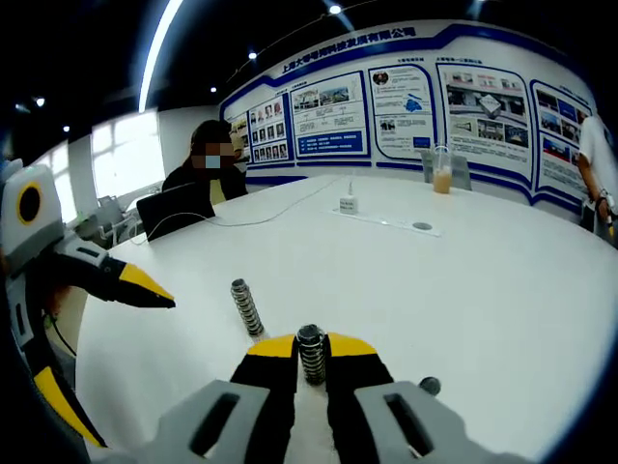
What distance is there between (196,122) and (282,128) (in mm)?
2517

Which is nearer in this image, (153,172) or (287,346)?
(287,346)

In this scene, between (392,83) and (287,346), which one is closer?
(287,346)

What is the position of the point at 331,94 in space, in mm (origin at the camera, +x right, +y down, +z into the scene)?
(233, -1773, 2024)

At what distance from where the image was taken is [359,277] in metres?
0.237

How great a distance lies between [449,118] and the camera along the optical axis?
1.330m

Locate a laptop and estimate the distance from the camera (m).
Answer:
[175, 208], 0.477 m

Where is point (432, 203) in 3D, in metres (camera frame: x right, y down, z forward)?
(0.344, -0.102, 0.507)

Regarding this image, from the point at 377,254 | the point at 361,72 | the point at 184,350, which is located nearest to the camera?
the point at 184,350

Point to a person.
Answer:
[199, 170]

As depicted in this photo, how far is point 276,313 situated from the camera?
0.193 meters

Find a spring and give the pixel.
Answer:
(310,359)

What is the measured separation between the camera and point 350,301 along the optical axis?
0.202 metres

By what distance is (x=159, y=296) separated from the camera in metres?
0.108

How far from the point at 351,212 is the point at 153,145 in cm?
466.4

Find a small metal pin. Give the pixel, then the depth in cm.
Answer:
(430, 387), 6.0 cm

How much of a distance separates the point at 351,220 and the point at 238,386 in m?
0.391

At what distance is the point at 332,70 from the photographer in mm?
1842

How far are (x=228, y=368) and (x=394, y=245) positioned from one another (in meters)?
0.280

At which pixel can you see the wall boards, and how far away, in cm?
[406, 96], 150.4 cm

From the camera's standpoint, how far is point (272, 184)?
3.481 meters

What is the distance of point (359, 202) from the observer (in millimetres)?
543
